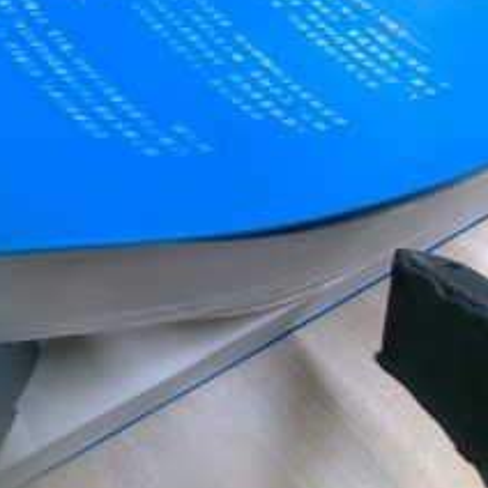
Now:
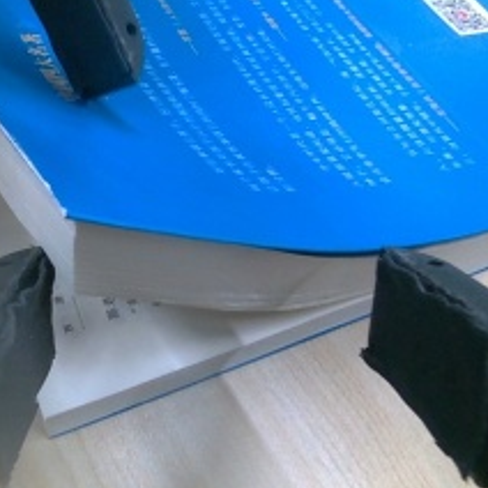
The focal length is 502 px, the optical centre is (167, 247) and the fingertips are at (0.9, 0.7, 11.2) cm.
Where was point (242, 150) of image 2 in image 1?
[141, 107]
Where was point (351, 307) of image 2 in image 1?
[320, 293]
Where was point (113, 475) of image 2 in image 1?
out of view
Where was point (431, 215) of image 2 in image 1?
[404, 159]
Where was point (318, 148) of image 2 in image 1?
[248, 93]
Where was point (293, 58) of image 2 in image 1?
out of view
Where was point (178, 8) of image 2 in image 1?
out of view
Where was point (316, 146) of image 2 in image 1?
[245, 91]
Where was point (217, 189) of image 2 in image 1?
[100, 164]
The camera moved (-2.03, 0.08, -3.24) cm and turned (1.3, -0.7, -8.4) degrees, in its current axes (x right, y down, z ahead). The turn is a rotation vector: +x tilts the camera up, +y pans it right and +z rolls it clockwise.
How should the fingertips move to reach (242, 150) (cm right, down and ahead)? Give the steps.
Same point in image 1: (141, 107)
Lens distortion: small
With the camera's turn undone = (141, 107) rotated by (-1.3, 0.7, 8.4) degrees = (167, 117)
Shift in x = 167 − 242 = -75 px
Pixels from centre = 167 − 167 = 0 px
Depth = (focal length × move right − pixels from centre × move ahead) / shift = (502 × (-2.03) − 0 × (-3.24)) / (-75) = (-1019.06 − 0) / (-75) = -1019.06 / (-75) = 13.6 cm
Right of the camera = (x − centre x) × depth / focal length = (242 − 167) × 13.6 / 502 = 2.0 cm
Down from the camera = (y − centre y) × depth / focal length = (150 − 247) × 13.6 / 502 = -2.6 cm
From the fingertips = (right, down, depth) − fingertips = (2.0, -2.6, 13.6) − (0.9, 0.7, 11.2) = (1.1, -3.3, 2.4) cm
Between the fingers? no
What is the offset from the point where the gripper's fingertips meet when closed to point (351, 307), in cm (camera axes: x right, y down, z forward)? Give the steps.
Same point in image 1: (320, 293)
Lens distortion: small
With the camera's turn undone = (320, 293) rotated by (-1.3, 0.7, 8.4) degrees = (318, 327)
Shift in x = 318 − 351 = -33 px
Pixels from centre = 318 − 167 = 151 px
Depth = (focal length × move right − pixels from centre × move ahead) / shift = (502 × (-2.03) − 151 × (-3.24)) / (-33) = (-1019.06 − (-489.24)) / (-33) = -529.82 / (-33) = 16.1 cm
Right of the camera = (x − centre x) × depth / focal length = (351 − 167) × 16.1 / 502 = 5.9 cm
Down from the camera = (y − centre y) × depth / focal length = (307 − 247) × 16.1 / 502 = 1.9 cm
From the fingertips = (right, down, depth) − fingertips = (5.9, 1.9, 16.1) − (0.9, 0.7, 11.2) = (5.0, 1.2, 4.9) cm
Between the fingers? no
